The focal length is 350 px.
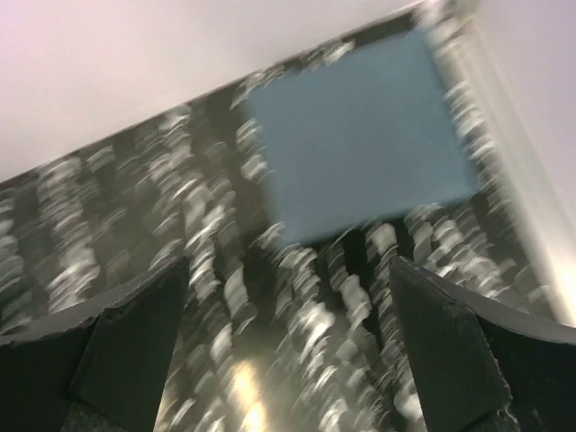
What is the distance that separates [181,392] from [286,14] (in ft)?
1.610

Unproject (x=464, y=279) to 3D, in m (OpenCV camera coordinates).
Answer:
(0.195, 0.067, 0.394)

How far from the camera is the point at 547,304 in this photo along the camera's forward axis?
370 millimetres

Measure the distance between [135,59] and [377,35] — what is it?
1.028 ft

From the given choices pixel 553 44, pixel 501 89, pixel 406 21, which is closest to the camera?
pixel 553 44

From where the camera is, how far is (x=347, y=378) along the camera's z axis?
1.331ft

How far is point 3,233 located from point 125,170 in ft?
0.793

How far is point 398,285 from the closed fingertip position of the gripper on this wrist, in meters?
0.046

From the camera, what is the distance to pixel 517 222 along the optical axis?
0.391 metres

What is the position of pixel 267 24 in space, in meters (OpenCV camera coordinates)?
(-0.029, -0.240, 0.430)

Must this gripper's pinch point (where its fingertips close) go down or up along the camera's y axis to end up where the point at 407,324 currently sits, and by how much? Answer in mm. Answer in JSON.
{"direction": "down", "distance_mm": 19}

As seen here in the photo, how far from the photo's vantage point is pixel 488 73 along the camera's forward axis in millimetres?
429

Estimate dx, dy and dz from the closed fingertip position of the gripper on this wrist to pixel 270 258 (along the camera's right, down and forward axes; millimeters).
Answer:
(-25, 30, 304)

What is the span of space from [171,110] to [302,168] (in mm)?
230

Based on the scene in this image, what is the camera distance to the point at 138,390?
10.2cm

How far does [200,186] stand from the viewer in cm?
49.6

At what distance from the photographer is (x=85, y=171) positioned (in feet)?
1.804

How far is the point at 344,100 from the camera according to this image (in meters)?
0.467

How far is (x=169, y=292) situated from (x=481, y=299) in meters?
0.102

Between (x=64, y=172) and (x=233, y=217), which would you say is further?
(x=64, y=172)

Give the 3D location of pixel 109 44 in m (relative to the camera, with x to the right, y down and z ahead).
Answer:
(-0.202, -0.194, 0.386)

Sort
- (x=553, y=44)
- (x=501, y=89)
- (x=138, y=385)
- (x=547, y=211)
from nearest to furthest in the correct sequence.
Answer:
(x=138, y=385), (x=553, y=44), (x=547, y=211), (x=501, y=89)

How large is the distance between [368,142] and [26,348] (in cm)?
43.2

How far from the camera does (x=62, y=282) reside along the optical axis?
0.523m

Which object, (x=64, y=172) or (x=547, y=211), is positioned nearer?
(x=547, y=211)

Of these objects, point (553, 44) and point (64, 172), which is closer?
point (553, 44)

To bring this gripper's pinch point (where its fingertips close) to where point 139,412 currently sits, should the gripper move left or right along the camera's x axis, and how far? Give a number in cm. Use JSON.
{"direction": "left", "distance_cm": 4.3}
